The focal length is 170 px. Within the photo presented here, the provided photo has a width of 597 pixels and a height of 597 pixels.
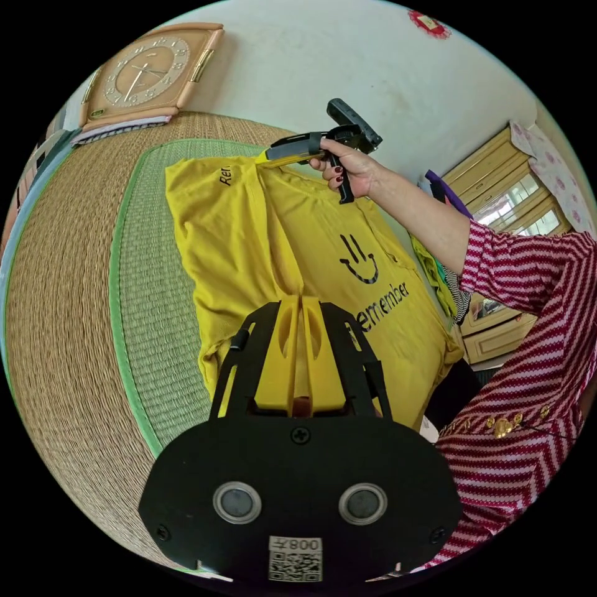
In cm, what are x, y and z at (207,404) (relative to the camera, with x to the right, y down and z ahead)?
(-7.8, 8.3, 11.8)

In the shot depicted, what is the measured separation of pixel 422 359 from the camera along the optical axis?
31.2 cm

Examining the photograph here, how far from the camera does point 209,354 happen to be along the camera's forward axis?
130mm

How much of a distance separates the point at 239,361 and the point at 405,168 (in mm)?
1473

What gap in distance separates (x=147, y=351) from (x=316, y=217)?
314 millimetres

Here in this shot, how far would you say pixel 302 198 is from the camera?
29.5 centimetres

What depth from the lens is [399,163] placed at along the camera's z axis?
2.763ft

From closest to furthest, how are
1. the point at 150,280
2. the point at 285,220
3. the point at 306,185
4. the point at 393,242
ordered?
the point at 150,280, the point at 285,220, the point at 306,185, the point at 393,242

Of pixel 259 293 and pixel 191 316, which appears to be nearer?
pixel 191 316

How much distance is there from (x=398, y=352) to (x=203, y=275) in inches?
12.29

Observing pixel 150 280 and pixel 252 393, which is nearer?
pixel 252 393

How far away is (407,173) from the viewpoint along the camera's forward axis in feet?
2.966

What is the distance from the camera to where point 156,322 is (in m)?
0.121

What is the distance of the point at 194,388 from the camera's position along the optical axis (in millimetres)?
118

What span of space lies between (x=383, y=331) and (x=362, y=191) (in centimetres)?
23.1

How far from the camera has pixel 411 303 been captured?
37.4cm

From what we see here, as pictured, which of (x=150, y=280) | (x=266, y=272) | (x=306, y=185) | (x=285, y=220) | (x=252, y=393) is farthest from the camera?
(x=306, y=185)

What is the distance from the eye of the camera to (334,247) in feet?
0.951

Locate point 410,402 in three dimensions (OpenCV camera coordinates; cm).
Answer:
(19.4, 17.5, 24.6)

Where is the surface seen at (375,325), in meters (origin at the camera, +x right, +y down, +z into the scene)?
(0.120, 0.034, 0.268)

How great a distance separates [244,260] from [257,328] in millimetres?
115

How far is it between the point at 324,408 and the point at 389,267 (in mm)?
398
